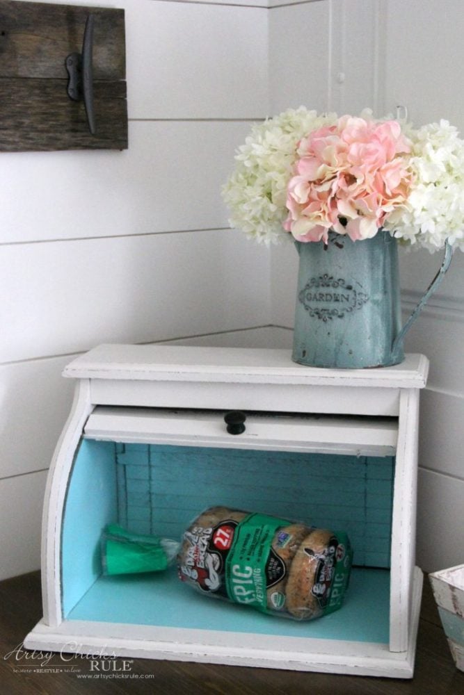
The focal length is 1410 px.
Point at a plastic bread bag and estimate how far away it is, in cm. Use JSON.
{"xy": [266, 562], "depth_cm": 157.1}
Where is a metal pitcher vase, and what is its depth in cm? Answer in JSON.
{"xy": [352, 302], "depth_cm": 157.5}
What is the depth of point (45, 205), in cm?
172.5
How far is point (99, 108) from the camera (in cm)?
173.4
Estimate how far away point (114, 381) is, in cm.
161.7
